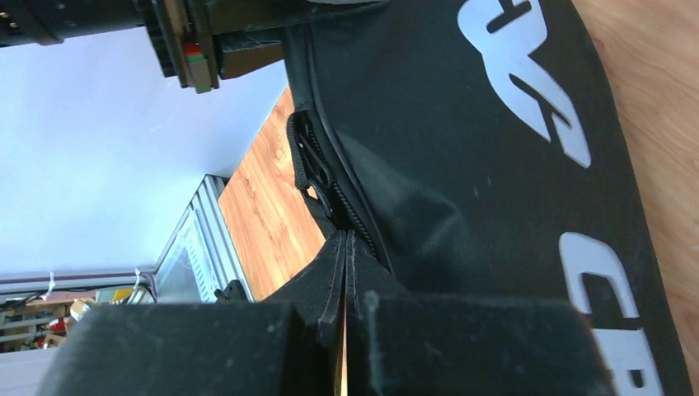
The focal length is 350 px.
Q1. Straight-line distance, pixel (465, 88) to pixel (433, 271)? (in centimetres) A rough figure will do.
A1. 8

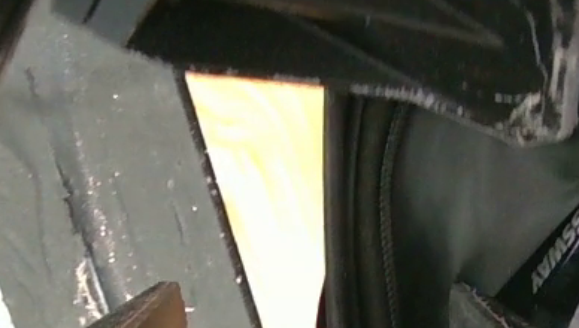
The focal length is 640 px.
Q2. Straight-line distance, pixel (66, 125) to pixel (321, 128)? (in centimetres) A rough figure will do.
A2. 10

